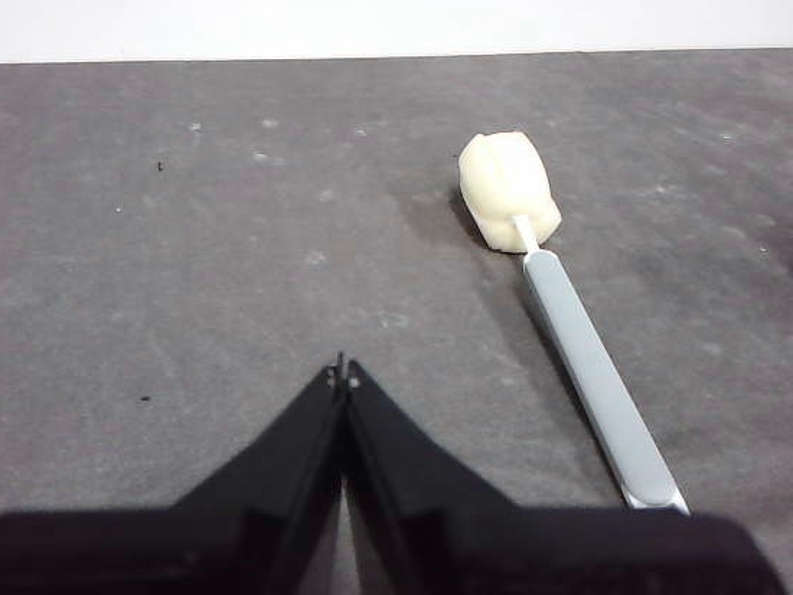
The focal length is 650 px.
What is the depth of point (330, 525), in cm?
11.5
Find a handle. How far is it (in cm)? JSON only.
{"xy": [646, 483], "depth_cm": 25.0}
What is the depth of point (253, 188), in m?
0.474
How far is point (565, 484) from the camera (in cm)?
25.9
